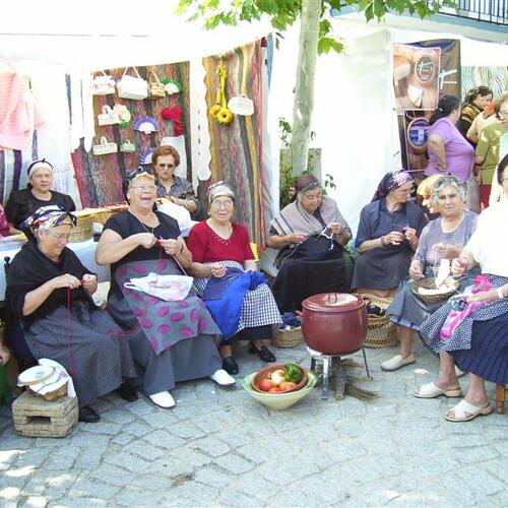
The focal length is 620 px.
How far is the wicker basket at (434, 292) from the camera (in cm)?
390.0
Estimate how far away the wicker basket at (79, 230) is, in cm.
441.4
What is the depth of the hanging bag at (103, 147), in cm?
549.6
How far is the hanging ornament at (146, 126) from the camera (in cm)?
567.2
